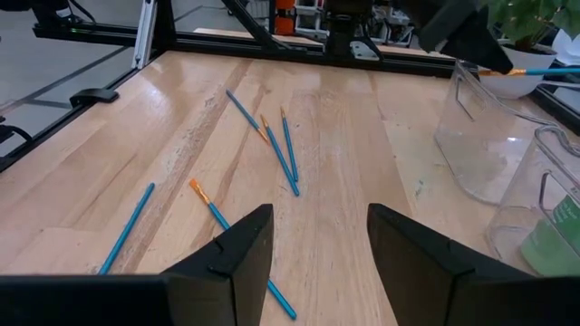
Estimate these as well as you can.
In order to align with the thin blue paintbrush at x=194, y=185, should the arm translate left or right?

Left

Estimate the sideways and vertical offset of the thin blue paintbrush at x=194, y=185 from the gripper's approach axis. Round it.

11 centimeters to the left; 7 centimeters down

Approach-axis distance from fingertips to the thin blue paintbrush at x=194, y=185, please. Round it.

18 centimeters

